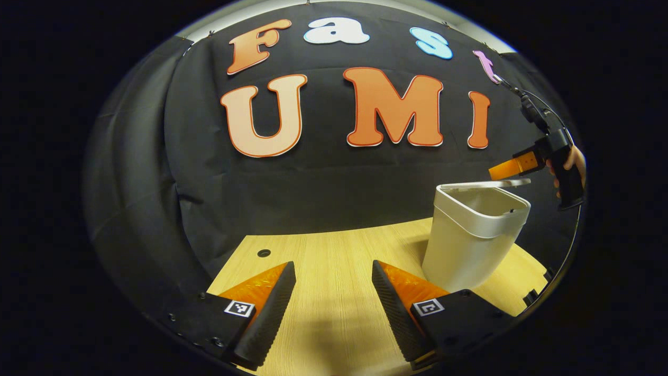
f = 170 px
Looking at this photo, is the white desktop bin at pixel <472, 236> or pixel <304, 257> farther from where the picture was taken? -> Pixel <304, 257>
Order pixel <436, 153> and pixel <319, 85> by distance to the camera: which is closest? -> Pixel <319, 85>
How far back from the lens is the wooden table at pixel <321, 251>? -> 553 mm
